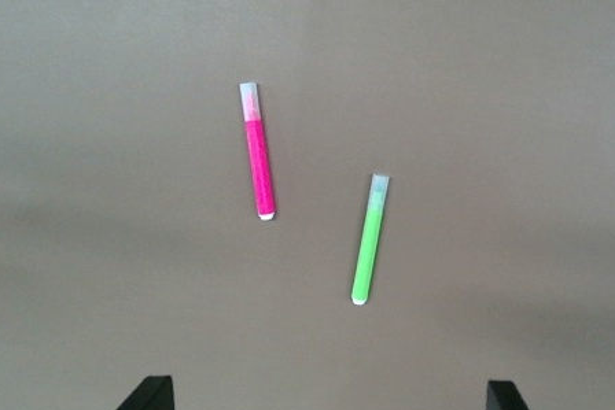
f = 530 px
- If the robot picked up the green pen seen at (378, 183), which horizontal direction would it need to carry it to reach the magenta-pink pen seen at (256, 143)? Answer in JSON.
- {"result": "left"}
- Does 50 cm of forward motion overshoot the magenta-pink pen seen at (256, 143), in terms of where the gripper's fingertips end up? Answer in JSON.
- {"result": true}
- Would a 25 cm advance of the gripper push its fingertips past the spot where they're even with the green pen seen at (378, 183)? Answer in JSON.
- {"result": false}
